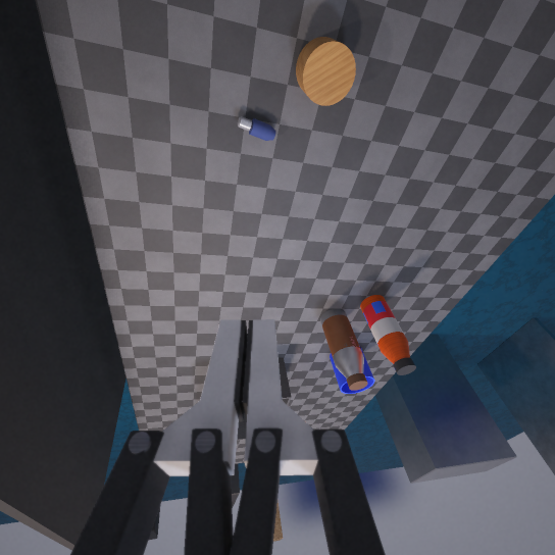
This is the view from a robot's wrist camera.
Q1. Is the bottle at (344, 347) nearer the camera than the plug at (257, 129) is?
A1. No

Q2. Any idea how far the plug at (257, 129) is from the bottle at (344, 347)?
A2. 34.9 cm

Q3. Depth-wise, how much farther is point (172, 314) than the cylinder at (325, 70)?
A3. 22.8 cm

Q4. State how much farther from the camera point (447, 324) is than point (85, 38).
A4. 172.8 cm

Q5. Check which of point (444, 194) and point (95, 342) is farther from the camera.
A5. Point (95, 342)

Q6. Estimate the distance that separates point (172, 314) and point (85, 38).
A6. 35.4 cm

